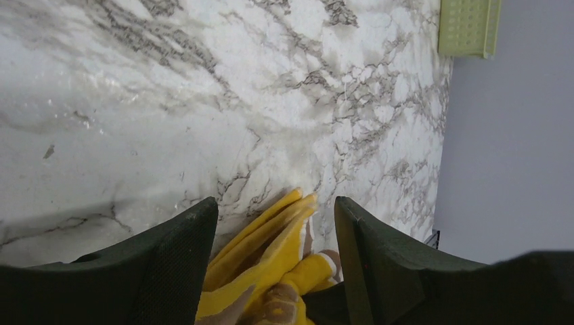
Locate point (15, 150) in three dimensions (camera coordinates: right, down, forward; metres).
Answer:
(-0.108, -0.006, 0.114)

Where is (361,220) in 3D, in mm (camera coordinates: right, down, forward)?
(27, 20, 108)

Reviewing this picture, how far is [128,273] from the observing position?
0.215ft

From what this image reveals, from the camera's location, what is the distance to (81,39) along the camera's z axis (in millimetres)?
126

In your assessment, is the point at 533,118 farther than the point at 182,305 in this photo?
Yes

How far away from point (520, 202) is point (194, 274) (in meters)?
0.862

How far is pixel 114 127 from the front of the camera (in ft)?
0.462

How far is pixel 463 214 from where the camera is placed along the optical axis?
79.7 cm

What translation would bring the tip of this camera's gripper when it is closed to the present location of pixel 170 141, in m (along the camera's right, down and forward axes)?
(-0.060, -0.033, 0.016)

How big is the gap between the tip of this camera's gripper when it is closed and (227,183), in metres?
0.064

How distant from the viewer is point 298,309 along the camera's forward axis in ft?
0.729

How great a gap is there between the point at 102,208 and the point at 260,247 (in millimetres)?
115

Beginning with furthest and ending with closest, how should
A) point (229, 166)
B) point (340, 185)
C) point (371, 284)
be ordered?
point (340, 185) > point (229, 166) > point (371, 284)

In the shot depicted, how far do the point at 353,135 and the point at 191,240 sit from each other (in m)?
0.273

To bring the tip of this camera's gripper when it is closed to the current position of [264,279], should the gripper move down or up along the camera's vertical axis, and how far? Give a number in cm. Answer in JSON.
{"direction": "down", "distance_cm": 6.4}

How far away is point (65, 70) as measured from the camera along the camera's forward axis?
123 mm

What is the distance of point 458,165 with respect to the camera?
2.599ft

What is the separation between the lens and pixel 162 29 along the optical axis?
0.153 metres

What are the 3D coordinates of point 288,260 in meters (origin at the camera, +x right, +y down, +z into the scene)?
(-0.001, 0.078, 0.242)

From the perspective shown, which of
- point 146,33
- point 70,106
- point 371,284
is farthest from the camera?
point 146,33

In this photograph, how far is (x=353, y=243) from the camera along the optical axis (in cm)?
10.9

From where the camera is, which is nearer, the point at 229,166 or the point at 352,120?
the point at 229,166

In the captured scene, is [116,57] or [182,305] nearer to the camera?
[182,305]

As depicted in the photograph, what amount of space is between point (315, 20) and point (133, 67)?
0.561 feet

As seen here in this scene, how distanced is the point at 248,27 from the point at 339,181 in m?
0.194

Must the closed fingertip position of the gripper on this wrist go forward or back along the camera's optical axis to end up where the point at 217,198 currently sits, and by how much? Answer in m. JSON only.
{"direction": "forward", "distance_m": 0.048}

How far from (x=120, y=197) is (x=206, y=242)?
5.6 centimetres
